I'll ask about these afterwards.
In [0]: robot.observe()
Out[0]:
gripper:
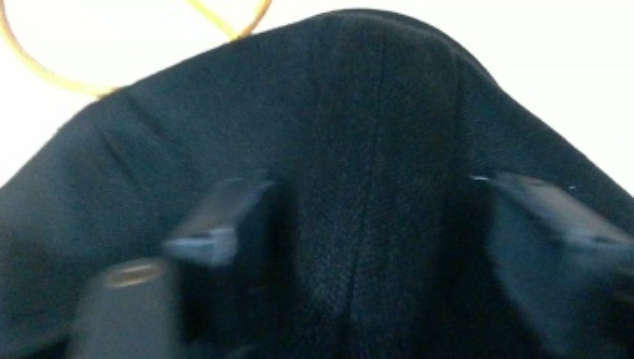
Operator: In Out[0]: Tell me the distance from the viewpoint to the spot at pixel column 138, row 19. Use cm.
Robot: 21.2 centimeters
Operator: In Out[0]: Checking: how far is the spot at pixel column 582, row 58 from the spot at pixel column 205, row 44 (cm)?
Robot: 18.3 centimeters
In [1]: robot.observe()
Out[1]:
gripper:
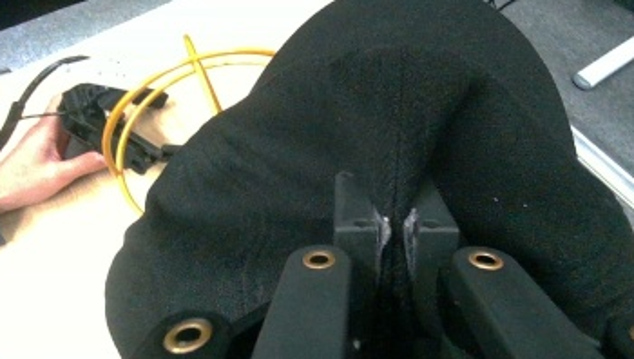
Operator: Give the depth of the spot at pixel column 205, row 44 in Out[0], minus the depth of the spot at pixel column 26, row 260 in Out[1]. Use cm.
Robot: -24.3 centimeters
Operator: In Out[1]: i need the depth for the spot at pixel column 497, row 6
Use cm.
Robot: 149.9 centimeters
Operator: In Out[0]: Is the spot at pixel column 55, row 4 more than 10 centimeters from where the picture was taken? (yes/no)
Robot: yes
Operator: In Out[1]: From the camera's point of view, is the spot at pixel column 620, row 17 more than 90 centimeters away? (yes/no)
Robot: yes
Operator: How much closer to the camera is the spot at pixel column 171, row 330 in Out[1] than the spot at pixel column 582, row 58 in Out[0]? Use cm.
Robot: 11.5 centimeters
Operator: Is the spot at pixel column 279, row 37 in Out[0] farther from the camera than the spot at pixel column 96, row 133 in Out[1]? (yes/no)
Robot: no
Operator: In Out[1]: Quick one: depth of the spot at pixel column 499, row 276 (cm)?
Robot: 6.7 centimeters
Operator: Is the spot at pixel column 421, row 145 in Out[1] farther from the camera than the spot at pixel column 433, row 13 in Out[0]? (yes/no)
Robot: no
